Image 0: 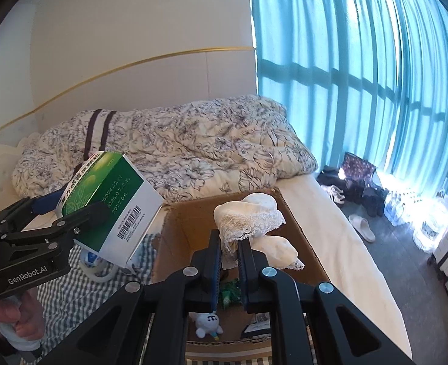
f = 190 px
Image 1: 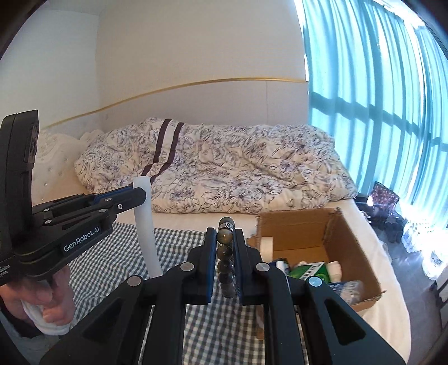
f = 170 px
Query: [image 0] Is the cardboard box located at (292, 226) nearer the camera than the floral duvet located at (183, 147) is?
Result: yes
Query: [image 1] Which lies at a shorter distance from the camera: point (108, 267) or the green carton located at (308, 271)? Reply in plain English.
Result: The green carton located at (308, 271) is nearer.
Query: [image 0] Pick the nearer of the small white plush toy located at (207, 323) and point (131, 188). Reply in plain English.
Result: Point (131, 188) sits closer.
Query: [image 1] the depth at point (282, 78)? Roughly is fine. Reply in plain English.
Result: Somewhere near 1025 millimetres.
